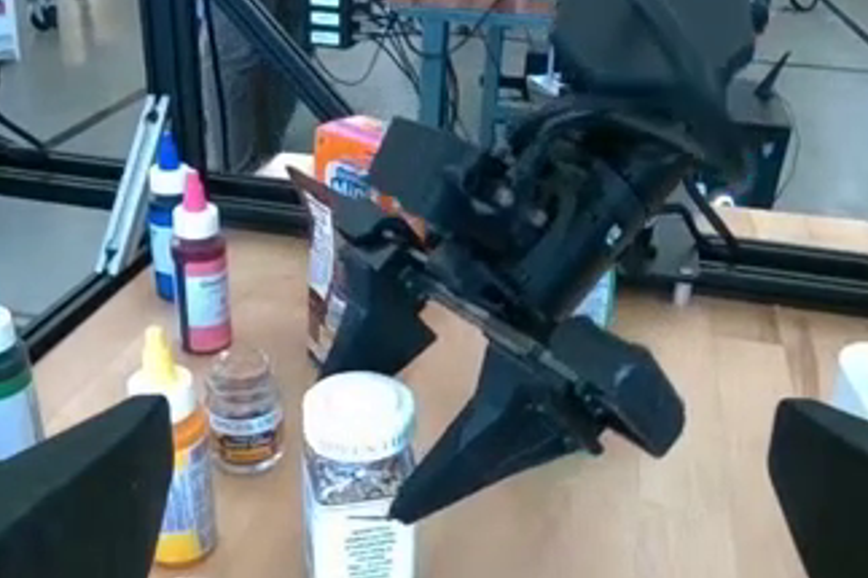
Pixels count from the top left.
To put the yellow squeeze bottle at (x=197, y=530) at the image centre by turning the camera, should the camera turn left or right? Return JSON. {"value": "left"}
If the gripper sweeps from the far right of the camera view to the far left, does it pass the yellow squeeze bottle at (x=197, y=530) after or before passing its current position? Return JSON. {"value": "after"}
